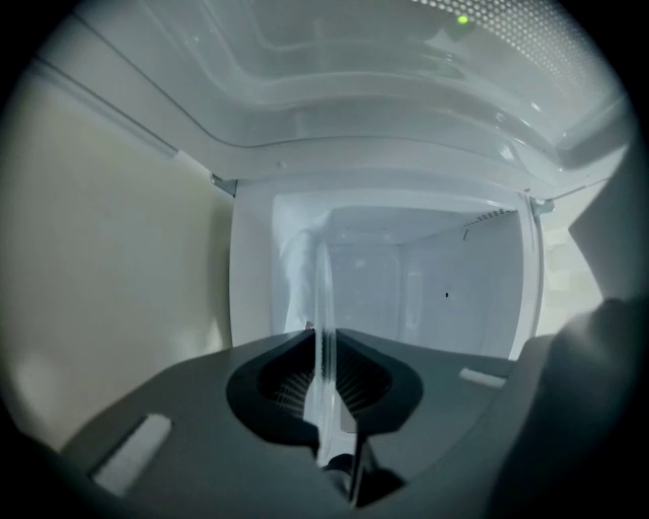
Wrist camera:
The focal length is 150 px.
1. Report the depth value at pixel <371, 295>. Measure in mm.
324 millimeters or so.
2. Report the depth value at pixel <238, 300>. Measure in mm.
81 millimeters or so.
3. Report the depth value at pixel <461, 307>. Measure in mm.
140 millimeters or so.
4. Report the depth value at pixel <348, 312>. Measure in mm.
327 millimeters or so.
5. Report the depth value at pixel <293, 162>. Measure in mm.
64 millimeters or so.
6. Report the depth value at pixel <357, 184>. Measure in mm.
75 millimeters or so.
